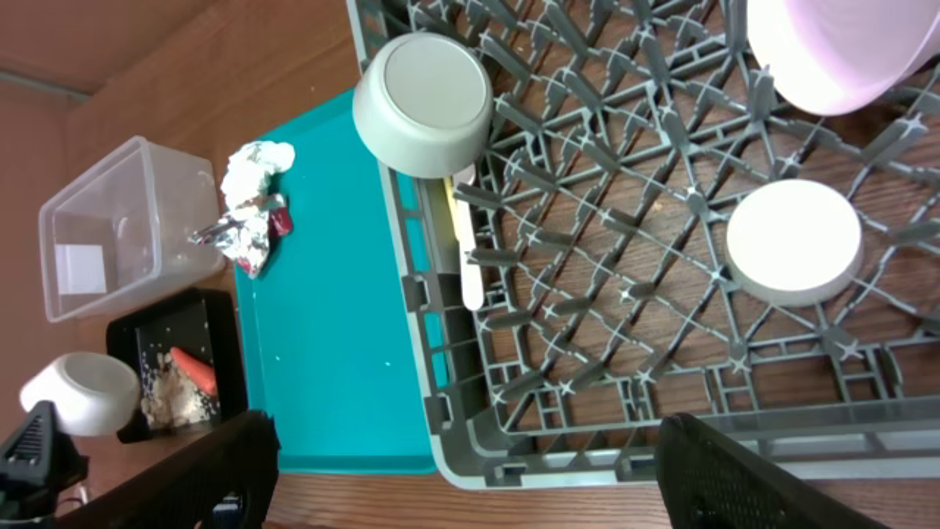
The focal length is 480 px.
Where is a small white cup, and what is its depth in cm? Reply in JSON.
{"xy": [422, 103], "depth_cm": 36.0}
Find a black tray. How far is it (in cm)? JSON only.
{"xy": [194, 313], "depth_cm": 68.3}
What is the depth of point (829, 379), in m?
0.314
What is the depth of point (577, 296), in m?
0.402
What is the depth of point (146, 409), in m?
0.737
